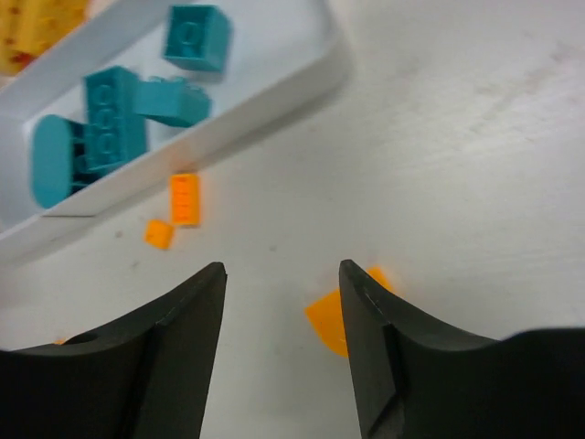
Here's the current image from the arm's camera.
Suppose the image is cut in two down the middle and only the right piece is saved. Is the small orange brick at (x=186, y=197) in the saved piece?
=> no
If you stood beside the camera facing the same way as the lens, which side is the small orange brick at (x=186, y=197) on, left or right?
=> left
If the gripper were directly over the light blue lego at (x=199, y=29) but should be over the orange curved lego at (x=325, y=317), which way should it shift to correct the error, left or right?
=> right
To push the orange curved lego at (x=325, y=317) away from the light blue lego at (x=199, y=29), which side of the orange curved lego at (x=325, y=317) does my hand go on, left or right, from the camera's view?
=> left
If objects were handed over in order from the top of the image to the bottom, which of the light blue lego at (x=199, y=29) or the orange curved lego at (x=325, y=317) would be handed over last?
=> the orange curved lego
